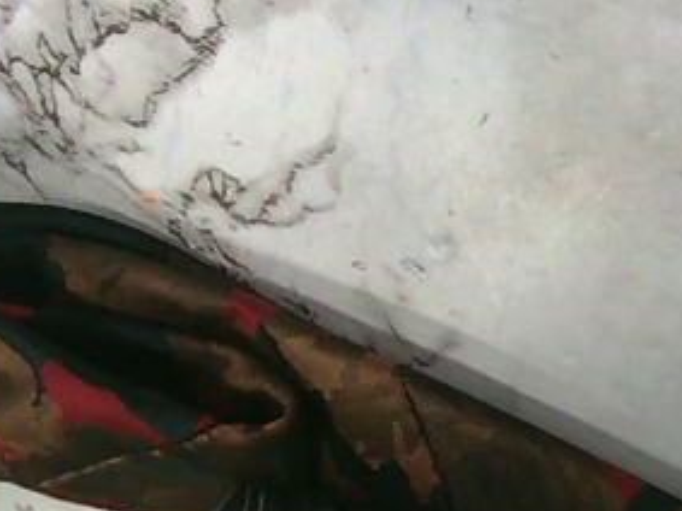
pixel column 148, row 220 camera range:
15.7 centimeters
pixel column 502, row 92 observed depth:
12.0 centimeters
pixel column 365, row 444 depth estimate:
13.0 centimeters
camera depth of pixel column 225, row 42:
14.0 centimeters
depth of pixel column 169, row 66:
14.6 centimeters
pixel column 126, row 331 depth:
13.9 centimeters
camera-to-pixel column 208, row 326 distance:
14.1 centimeters
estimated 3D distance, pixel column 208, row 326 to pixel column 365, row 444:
3.0 centimeters
